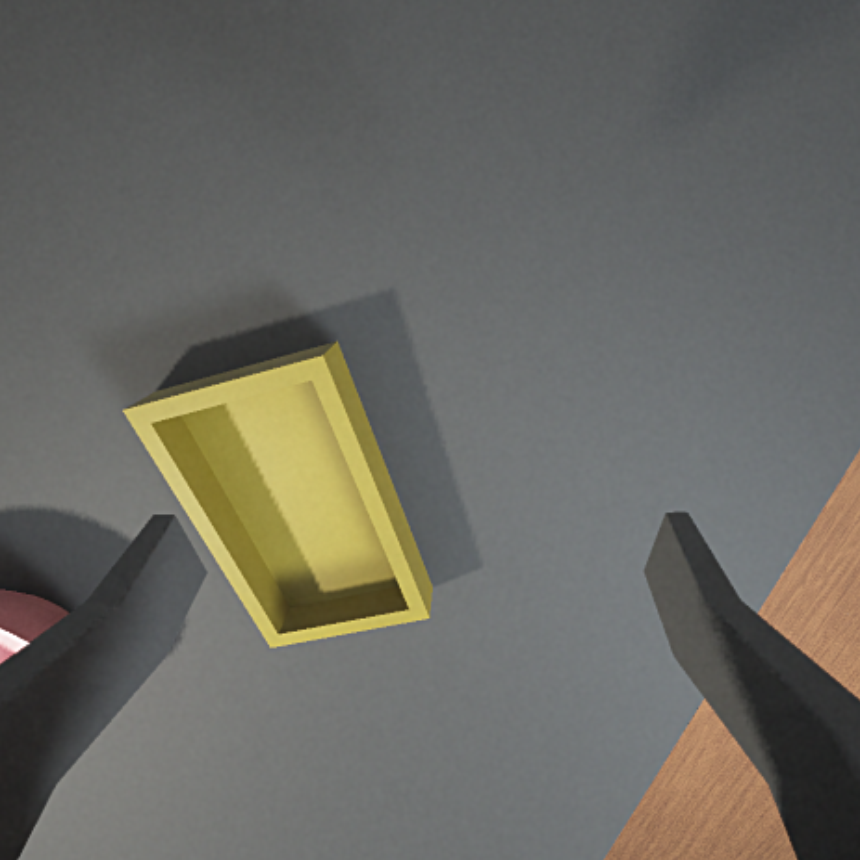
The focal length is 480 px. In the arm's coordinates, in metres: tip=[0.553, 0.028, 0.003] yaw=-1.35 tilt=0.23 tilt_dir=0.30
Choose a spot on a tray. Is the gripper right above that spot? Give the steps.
Tray: at (290, 495)
Spot straight below the gripper: (444, 399)
Offset right in the picture ≈ -0.070 m
Offset up in the picture ≈ -0.045 m
Picture right, in the arm's axes = (cos(yaw), sin(yaw)) = (cos(-1.35), sin(-1.35)) = (0.219, -0.976)
Picture up, in the arm's axes = (-sin(yaw), cos(yaw)) = (0.976, 0.219)
Move = offset right · picture right + offset up · picture up = -0.070 · (0.219, -0.976) + (-0.045) · (0.976, 0.219) = (-0.059, 0.058) m
New position = tip + move = (0.553, 0.028) + (-0.059, 0.058) = (0.494, 0.086) m
Length of the move = √((-0.059)² + 0.058²) = 0.083 m
Lined up (within 0.02 m)? 0.083 ≥ 0.02, so no
